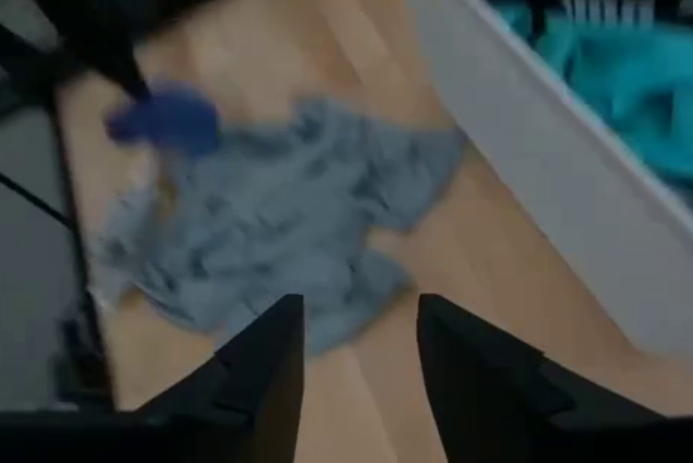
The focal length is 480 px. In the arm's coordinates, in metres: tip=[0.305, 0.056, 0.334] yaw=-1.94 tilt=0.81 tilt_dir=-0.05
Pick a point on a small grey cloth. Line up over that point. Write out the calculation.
Small grey cloth: pixel (329, 174)
Spot straight below the gripper: (451, 404)
Gap right in the picture ≈ -0.093 m
Gap up in the picture ≈ 0.212 m
Picture right, in the arm's axes = (cos(yaw), sin(yaw)) = (cos(-1.94), sin(-1.94)) = (-0.361, -0.933)
Picture up, in the arm's axes = (-sin(yaw), cos(yaw)) = (0.933, -0.361)
Move = gap right · picture right + gap up · picture up = -0.093 · (-0.361, -0.933) + 0.212 · (0.933, -0.361) = (0.231, 0.010) m
New position = tip + move = (0.305, 0.056) + (0.231, 0.010) = (0.536, 0.066) m
Length of the move = √(0.231² + 0.010²) = 0.231 m
Lined up already (within 0.02 m)? 0.231 ≥ 0.02, so no
